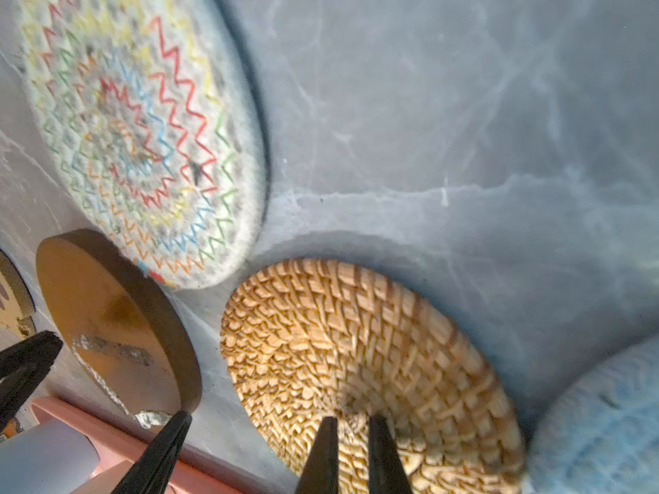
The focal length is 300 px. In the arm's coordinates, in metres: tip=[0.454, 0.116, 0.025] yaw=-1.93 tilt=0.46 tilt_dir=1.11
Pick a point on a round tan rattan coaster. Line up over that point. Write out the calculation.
Round tan rattan coaster: at (337, 343)
Where the gripper would land: (360, 421)
Offset right in the image ≈ -0.009 m
Offset up in the image ≈ 0.027 m
Image right, in the arm's axes = (cos(yaw), sin(yaw)) = (cos(-1.93), sin(-1.93)) = (-0.352, -0.936)
Image up, in the arm's axes = (-sin(yaw), cos(yaw)) = (0.936, -0.352)
Move = offset right × image right + offset up × image up = -0.009 × (-0.352, -0.936) + 0.027 × (0.936, -0.352) = (0.028, -0.001) m
Target = tip + move = (0.454, 0.116) + (0.028, -0.001) = (0.482, 0.115) m
Length of the move = √(0.028² + (-0.001)²) = 0.028 m
Lined up already (within 0.02 m)? 0.028 ≥ 0.02, so no
